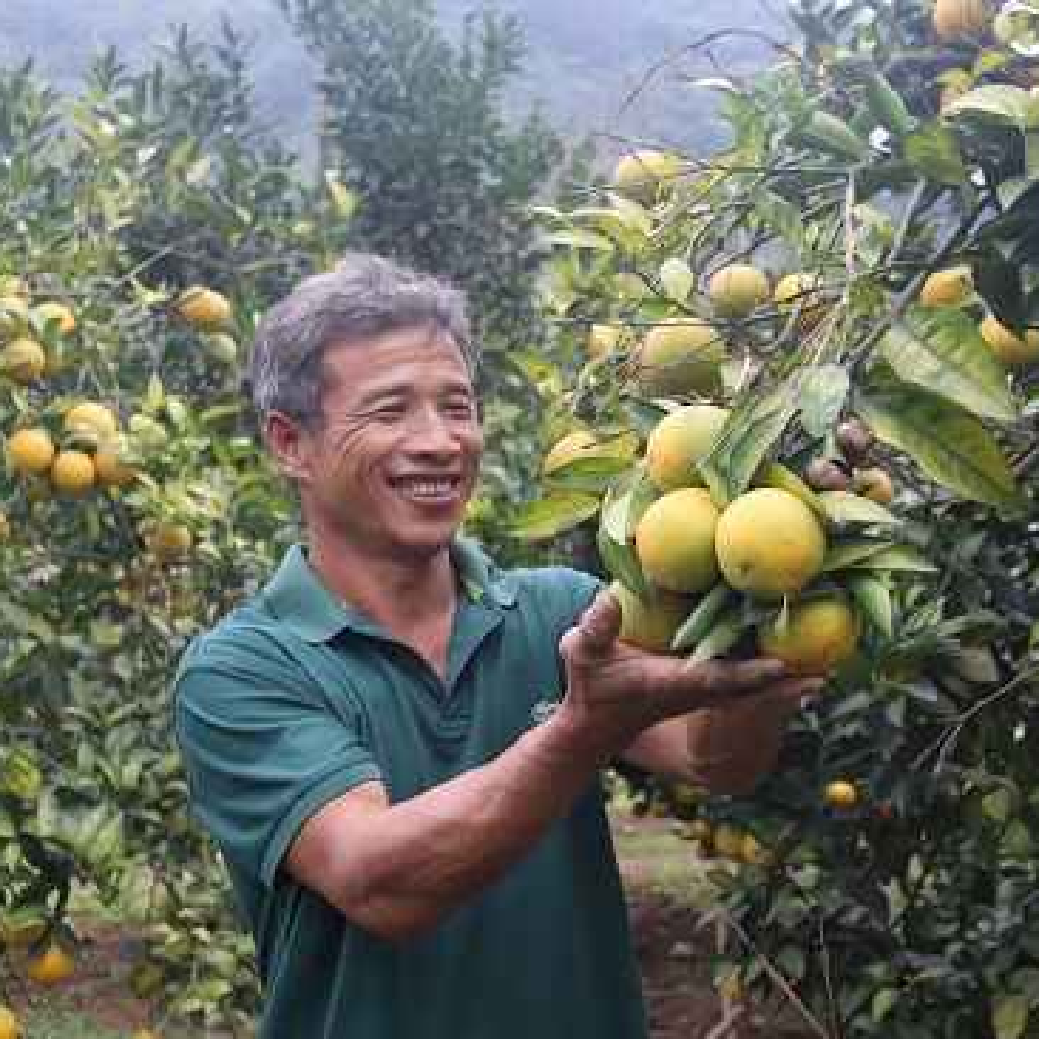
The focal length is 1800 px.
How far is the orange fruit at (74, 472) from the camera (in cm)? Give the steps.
Edge pixels: (50, 472), (97, 472)
True span: about 9.0 cm
Span in the image = 97 - 50 = 47 px
Distance from the camera = focal length * true span / span in the image = 1800 * 9.0 / 47 = 344.7 cm
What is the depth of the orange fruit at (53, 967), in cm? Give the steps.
Edge pixels: (35, 984), (69, 952)
True span: about 7.9 cm
Span in the image = sqrt((69 - 35)^2 + (984 - 952)^2) = 47 px
Distance from the camera = focal length * true span / span in the image = 1800 * 7.9 / 47 = 302.6 cm
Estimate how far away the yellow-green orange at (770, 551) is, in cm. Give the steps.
Edge pixels: (714, 544), (826, 544)
True span: about 7.7 cm
Span in the image = 826 - 714 = 112 px
Distance from the camera = focal length * true span / span in the image = 1800 * 7.7 / 112 = 123.8 cm
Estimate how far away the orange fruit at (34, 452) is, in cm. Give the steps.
Edge pixels: (32, 428), (33, 476)
True span: about 9.3 cm
Span in the image = sqrt((33 - 32)^2 + (476 - 428)^2) = 48 px
Distance from the camera = focal length * true span / span in the image = 1800 * 9.3 / 48 = 348.8 cm
